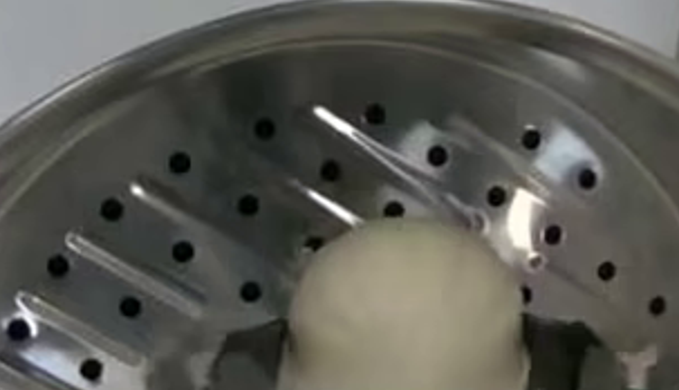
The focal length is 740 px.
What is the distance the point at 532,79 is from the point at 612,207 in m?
0.053

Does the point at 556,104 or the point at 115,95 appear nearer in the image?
the point at 115,95

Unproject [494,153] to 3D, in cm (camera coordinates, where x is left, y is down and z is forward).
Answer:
(-5.1, -1.4, 24.2)

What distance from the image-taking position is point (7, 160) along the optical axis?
15.5 centimetres

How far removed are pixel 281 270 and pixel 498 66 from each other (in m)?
0.096

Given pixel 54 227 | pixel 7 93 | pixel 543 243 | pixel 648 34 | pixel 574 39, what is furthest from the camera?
pixel 648 34

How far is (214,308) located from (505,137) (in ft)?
0.356

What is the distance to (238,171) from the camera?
232 millimetres

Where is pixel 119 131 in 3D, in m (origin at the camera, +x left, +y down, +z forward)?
(0.065, -0.019, 0.224)

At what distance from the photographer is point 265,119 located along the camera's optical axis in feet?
0.761

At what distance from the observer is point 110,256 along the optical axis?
0.750ft

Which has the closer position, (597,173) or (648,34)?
(597,173)

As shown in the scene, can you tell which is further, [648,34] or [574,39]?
[648,34]

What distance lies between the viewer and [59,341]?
0.230 meters

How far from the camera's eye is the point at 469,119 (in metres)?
0.238

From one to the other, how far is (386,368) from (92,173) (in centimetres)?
10.4

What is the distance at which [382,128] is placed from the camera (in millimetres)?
235

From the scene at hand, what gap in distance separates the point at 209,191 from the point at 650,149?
14.1 cm

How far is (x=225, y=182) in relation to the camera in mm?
232

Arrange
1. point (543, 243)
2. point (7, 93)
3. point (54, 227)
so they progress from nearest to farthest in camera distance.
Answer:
point (54, 227), point (543, 243), point (7, 93)

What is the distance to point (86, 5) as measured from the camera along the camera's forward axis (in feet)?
1.174

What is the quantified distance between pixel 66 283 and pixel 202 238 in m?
0.042

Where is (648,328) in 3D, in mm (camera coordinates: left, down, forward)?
(-110, 47, 259)
